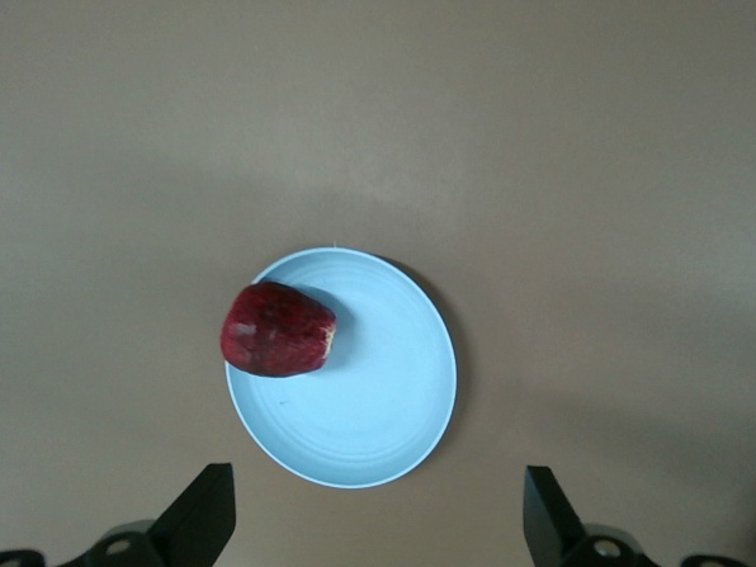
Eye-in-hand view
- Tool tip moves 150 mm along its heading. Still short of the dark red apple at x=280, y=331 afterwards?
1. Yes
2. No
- 1
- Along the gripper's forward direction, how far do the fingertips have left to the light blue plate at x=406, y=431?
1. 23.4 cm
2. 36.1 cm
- 1
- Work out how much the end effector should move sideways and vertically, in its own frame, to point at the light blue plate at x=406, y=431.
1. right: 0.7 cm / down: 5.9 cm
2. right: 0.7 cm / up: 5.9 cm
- 1
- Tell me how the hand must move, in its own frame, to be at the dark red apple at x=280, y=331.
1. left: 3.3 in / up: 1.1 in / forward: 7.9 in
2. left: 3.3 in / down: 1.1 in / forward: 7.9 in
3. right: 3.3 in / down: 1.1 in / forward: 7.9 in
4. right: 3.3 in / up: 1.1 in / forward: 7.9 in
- 1
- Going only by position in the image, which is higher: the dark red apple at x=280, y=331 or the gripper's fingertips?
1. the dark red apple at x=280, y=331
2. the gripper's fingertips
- 1
